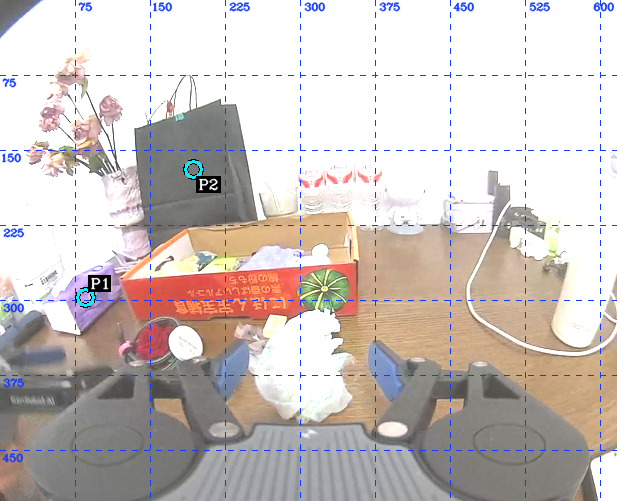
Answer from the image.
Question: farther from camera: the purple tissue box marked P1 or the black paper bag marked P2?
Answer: the black paper bag

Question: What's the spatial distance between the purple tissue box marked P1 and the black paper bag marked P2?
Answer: 33.5 cm

